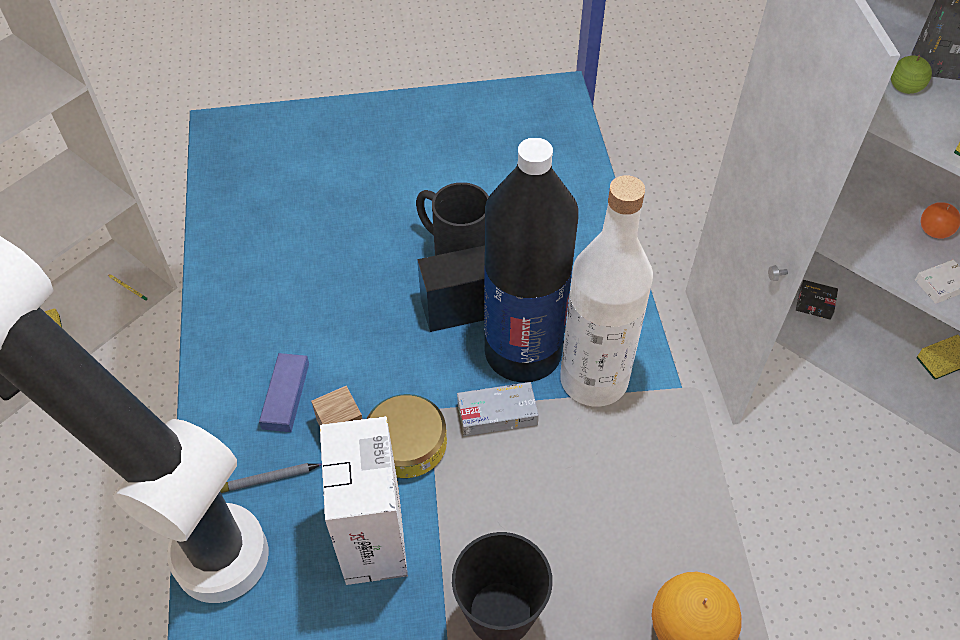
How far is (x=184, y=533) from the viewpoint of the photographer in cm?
77.2

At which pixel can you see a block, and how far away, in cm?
[284, 392], 103.2 cm

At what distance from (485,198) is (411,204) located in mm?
158

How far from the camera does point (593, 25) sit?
2118 millimetres

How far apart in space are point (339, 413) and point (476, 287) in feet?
0.669

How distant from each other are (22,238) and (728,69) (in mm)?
1860

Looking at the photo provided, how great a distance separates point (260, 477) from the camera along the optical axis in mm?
982

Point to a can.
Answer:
(413,433)

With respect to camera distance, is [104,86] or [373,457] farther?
[104,86]

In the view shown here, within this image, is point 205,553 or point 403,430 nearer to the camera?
point 205,553

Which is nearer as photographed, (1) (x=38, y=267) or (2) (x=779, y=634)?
(1) (x=38, y=267)

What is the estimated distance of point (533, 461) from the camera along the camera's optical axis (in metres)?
1.001

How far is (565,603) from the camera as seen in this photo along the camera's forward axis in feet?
2.995

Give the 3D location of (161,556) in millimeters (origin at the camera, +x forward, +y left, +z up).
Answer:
(1852, 616, -457)

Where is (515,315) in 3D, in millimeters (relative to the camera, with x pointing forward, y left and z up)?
(960, -36, 5)

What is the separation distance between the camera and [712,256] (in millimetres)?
2005

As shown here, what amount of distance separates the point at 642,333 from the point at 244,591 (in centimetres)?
51.2

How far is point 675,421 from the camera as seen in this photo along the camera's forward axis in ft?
3.373

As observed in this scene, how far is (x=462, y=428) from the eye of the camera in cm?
101.9
